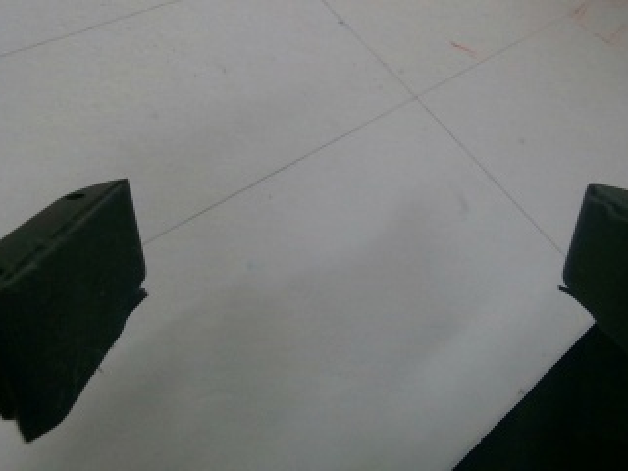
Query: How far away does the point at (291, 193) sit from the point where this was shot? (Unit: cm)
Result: 14.7cm from the camera.
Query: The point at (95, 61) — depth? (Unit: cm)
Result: Looks like 15.8cm.
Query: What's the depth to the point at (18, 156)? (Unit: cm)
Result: I'd say 13.7cm.
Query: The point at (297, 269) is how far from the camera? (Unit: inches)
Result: Maybe 5.3in.
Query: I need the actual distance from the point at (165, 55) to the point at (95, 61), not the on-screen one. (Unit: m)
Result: approx 0.025m
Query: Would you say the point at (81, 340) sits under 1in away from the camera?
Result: No.
